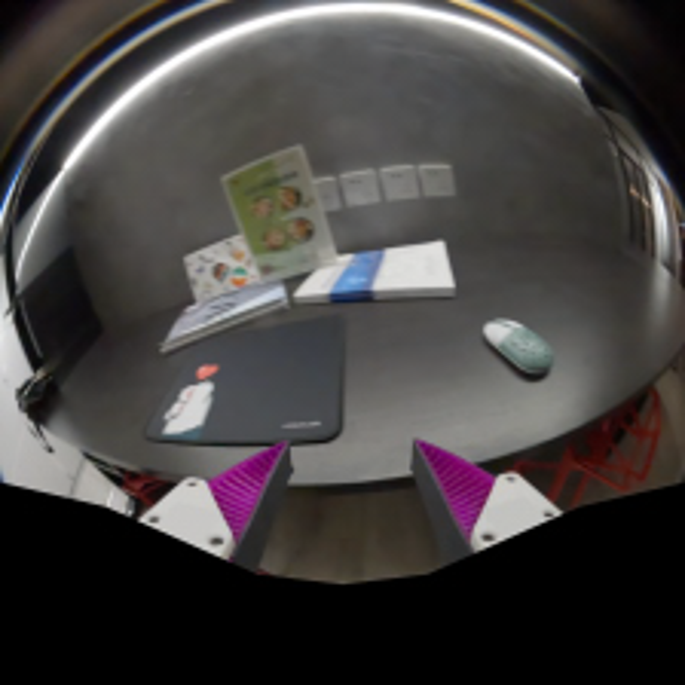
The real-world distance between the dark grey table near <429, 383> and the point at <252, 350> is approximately 28 cm.
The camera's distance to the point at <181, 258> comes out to 70 cm.
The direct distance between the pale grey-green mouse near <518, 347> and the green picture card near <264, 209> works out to 58 cm.
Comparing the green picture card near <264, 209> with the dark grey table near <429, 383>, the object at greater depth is the green picture card.
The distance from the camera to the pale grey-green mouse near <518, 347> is 26 cm.
